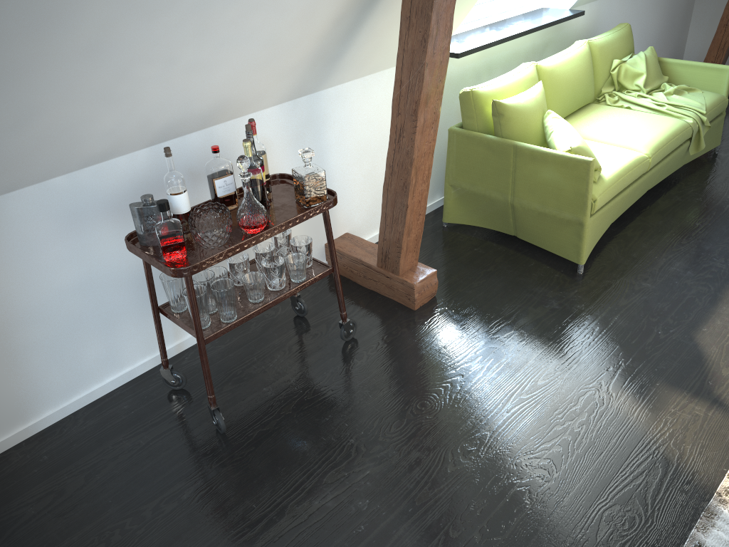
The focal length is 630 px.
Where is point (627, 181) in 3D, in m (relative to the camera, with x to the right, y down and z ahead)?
(1.39, -0.48, 3.33)

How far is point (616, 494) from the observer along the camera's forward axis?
6.90 feet

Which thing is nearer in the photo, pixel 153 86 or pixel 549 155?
pixel 153 86

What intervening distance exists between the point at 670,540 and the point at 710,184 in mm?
2863

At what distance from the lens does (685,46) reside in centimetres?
620

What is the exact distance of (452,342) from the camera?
283 centimetres

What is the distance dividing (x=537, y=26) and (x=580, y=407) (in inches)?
100

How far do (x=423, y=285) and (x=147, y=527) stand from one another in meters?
1.59

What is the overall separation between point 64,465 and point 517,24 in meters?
3.53

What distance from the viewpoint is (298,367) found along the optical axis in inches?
108

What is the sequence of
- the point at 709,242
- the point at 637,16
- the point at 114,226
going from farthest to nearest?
the point at 637,16, the point at 709,242, the point at 114,226

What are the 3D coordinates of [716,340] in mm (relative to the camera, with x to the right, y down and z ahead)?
(1534, 290, 2752)

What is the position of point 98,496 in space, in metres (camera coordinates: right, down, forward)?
(-0.93, 0.78, 2.21)

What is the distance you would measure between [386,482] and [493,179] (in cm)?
184

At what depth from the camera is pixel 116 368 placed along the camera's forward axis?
2.67 m

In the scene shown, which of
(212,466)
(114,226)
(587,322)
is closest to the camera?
(212,466)

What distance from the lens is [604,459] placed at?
87.8 inches

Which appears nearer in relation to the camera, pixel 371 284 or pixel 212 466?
pixel 212 466

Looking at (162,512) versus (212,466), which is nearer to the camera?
(162,512)

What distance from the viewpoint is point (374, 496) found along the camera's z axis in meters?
2.15

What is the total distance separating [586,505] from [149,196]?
5.91 ft

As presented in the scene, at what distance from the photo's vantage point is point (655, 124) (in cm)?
378

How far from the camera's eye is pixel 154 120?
2.30m
